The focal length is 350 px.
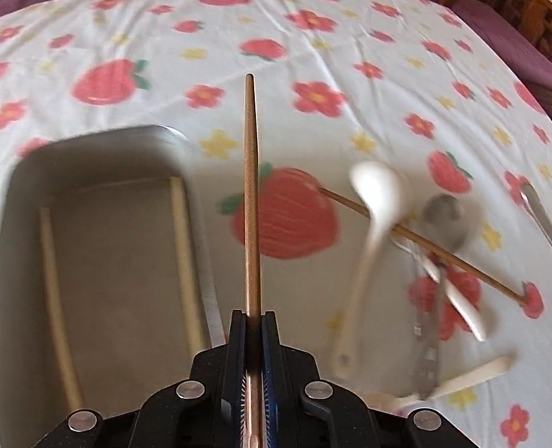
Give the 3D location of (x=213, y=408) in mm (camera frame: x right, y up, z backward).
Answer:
(-14, -42, -70)

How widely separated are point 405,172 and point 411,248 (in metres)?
0.076

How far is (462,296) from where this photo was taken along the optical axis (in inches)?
8.97

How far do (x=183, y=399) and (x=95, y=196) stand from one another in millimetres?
208

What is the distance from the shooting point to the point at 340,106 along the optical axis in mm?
324

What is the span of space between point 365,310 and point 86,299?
0.182 m

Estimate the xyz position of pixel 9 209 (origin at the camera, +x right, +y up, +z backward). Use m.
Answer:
(-0.164, 0.011, -0.170)

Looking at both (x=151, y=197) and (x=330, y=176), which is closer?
(x=151, y=197)

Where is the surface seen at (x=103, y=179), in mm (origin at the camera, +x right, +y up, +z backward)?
(-126, 34, -233)

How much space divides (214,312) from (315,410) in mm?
141

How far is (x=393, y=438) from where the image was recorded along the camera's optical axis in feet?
0.207

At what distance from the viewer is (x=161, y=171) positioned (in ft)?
0.782

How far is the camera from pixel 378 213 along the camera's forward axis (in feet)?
0.780

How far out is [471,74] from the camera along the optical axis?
0.426 metres

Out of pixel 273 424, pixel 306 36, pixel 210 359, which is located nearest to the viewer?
pixel 273 424

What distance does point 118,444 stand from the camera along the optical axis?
58mm

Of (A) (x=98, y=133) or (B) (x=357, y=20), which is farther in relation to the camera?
(B) (x=357, y=20)

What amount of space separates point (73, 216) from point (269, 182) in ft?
0.490

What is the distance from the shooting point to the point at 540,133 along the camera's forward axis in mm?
392

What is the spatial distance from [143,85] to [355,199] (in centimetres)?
22.7

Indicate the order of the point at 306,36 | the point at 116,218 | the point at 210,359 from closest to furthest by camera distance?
the point at 210,359 → the point at 116,218 → the point at 306,36

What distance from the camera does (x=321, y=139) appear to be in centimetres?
29.5
